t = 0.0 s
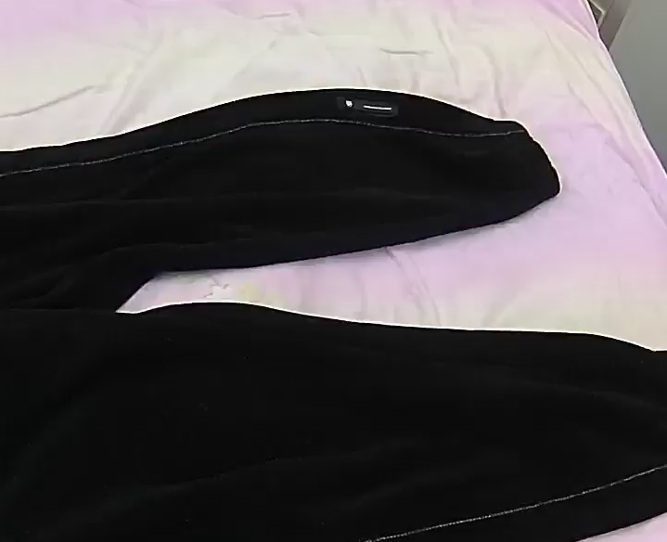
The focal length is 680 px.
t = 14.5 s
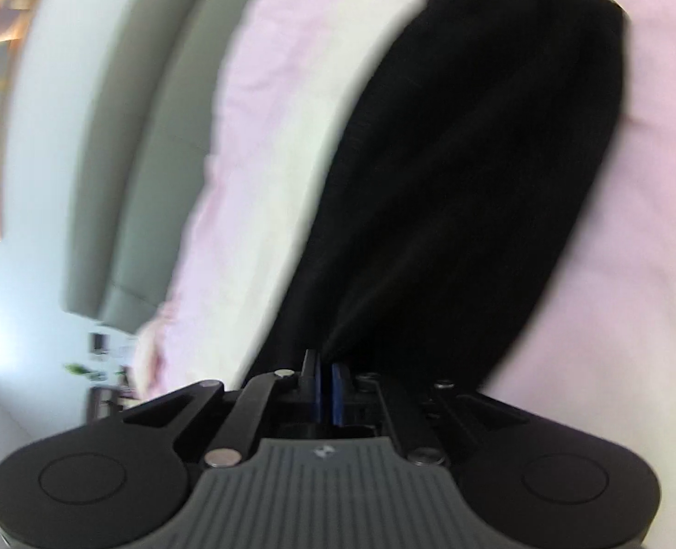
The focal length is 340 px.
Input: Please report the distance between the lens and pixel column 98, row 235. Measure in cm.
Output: Its depth is about 103.4 cm.
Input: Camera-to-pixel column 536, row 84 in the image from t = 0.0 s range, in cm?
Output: Maybe 85.7 cm.
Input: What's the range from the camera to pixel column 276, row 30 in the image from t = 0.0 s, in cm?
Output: It's 83.1 cm away.
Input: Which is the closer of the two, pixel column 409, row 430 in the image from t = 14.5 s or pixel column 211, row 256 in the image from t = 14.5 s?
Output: Pixel column 409, row 430 in the image from t = 14.5 s is the nearer one.
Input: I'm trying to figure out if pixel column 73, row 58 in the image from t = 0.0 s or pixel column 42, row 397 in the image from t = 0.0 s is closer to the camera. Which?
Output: It looks like pixel column 42, row 397 in the image from t = 0.0 s is nearer.
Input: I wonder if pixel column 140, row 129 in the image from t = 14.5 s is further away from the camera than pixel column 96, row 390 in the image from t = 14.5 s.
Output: no
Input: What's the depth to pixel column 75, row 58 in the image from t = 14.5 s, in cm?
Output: Pixel column 75, row 58 in the image from t = 14.5 s sits about 70.6 cm away.
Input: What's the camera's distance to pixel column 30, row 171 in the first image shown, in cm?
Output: It's 62.4 cm away.
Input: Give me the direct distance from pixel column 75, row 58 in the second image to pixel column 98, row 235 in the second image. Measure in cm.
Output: About 66.2 cm.
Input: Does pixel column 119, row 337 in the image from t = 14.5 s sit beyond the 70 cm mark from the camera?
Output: yes
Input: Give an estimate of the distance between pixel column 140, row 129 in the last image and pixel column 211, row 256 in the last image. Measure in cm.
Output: The distance is about 59.2 cm.
